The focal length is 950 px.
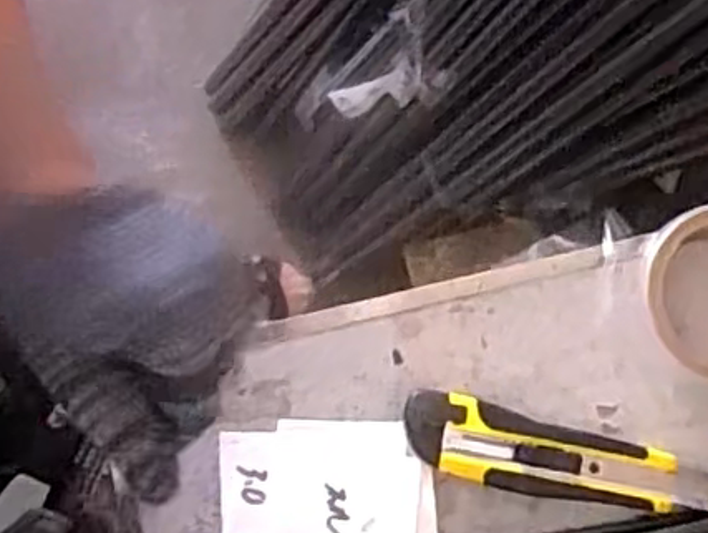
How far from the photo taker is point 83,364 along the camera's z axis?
0.335 metres

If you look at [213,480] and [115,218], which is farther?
[213,480]

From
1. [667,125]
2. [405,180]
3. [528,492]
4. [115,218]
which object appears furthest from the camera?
[405,180]

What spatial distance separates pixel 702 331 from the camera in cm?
50.4

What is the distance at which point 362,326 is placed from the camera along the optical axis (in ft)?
1.647

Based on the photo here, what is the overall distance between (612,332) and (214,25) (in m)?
1.016

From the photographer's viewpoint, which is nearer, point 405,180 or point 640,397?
point 640,397

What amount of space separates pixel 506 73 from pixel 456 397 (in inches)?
19.91

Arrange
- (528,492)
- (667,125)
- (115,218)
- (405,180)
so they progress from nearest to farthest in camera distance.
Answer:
(115,218) → (528,492) → (667,125) → (405,180)

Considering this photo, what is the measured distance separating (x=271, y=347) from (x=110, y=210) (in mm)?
170

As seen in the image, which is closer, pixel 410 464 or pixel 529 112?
pixel 410 464

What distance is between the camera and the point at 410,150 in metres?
1.086

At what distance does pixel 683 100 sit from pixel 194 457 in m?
0.531

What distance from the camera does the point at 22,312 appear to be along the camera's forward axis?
0.335 metres

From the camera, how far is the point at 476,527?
491mm

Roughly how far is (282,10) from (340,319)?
2.194ft

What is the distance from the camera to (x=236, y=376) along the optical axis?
501mm

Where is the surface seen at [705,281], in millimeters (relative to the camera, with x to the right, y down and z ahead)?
(187, 8, 505)

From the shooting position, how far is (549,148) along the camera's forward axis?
3.070 feet

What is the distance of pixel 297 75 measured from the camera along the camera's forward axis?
3.884 feet

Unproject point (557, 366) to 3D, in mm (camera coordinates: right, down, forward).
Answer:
(107, 52, 504)

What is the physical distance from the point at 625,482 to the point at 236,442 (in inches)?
7.78

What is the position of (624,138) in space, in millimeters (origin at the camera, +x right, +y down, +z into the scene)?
(256, -121, 890)
